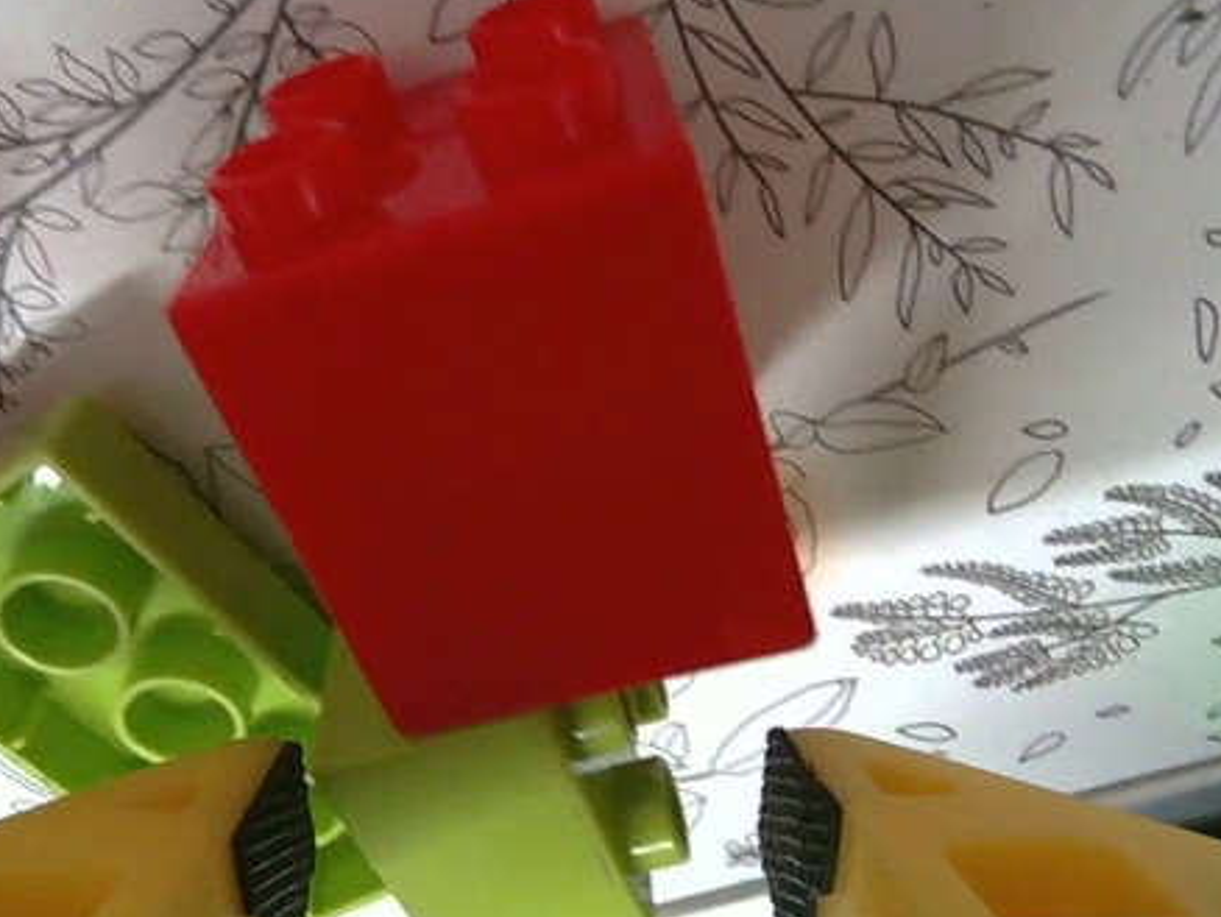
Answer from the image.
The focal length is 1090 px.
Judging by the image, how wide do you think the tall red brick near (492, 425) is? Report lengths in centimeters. Best guess: 3.1 cm.
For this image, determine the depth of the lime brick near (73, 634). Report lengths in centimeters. About 10.4 cm from the camera.
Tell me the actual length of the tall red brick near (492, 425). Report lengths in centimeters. Maybe 5.0 cm.
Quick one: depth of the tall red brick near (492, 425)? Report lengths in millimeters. Looks like 65 mm.
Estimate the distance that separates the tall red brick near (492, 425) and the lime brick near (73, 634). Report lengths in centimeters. Roughly 6.1 cm in a straight line.
